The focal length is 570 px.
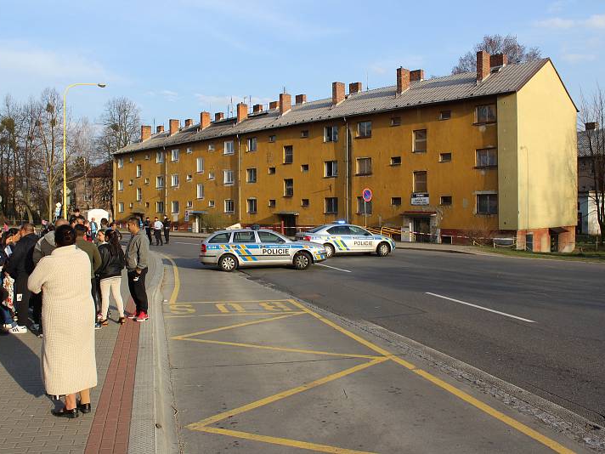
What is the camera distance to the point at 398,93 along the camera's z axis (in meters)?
44.8

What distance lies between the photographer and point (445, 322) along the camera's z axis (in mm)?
10058

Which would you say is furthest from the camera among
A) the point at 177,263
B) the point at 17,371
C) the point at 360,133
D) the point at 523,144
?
the point at 360,133

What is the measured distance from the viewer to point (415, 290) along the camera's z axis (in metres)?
14.3

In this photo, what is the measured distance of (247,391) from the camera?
6142 millimetres

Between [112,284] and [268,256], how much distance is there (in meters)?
10.5

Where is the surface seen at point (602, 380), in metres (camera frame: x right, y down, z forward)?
(3.38, 1.73, 6.48)

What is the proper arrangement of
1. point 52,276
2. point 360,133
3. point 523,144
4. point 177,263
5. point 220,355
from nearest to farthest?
point 52,276
point 220,355
point 177,263
point 523,144
point 360,133

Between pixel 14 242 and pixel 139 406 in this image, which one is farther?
pixel 14 242

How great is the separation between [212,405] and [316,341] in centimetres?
308

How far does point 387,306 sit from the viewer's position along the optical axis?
1195cm

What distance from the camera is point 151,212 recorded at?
67.5m

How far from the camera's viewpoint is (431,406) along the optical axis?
5.61 metres

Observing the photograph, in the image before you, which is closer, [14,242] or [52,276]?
[52,276]

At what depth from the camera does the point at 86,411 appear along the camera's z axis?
5062 mm

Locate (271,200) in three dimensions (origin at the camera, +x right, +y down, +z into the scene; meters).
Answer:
(-2.82, -2.43, 52.14)

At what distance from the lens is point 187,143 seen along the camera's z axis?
6135 centimetres

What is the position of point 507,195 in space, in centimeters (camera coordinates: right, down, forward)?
(1309, -198, 3668)

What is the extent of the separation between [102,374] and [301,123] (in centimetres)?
4398

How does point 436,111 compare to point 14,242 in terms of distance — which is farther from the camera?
point 436,111

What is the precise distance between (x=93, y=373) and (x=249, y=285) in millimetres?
11091

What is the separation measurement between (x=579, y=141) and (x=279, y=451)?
6923 cm

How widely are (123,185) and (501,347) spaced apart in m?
69.4
